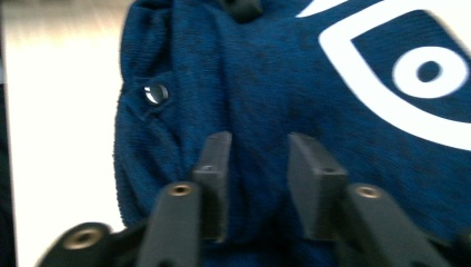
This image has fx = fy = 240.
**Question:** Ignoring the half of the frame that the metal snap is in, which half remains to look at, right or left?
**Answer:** Right.

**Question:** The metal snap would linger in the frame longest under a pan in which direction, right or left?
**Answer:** Left.

